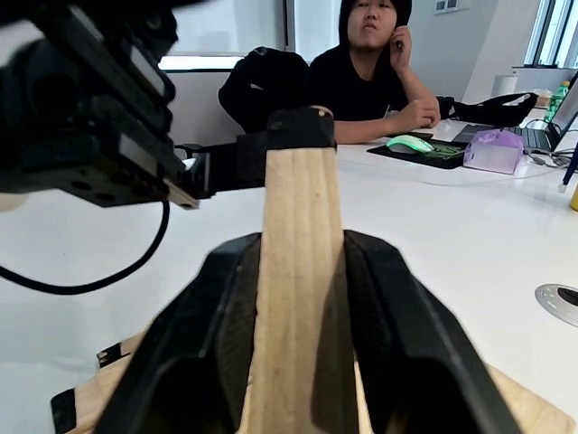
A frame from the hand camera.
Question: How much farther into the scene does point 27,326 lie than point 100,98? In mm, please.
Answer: I'd say 143 millimeters.

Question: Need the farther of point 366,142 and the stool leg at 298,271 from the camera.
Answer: I think point 366,142.

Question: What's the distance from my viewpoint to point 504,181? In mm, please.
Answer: Looks like 542 millimeters.

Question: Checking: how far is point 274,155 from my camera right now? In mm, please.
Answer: Point 274,155 sits about 115 millimeters away.

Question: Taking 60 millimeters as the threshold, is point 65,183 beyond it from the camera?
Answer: Yep.

